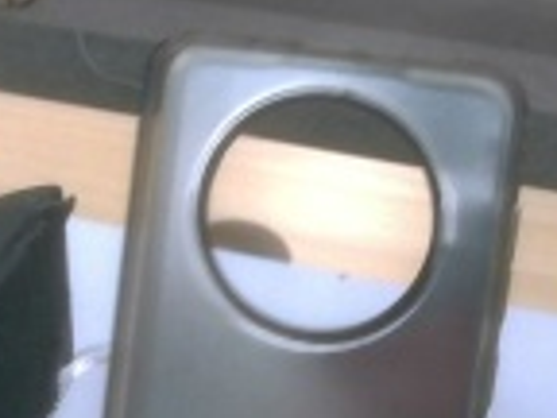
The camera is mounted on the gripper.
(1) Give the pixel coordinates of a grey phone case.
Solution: (299, 416)
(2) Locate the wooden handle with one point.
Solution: No wooden handle in view.
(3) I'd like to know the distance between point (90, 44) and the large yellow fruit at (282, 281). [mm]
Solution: Not visible.
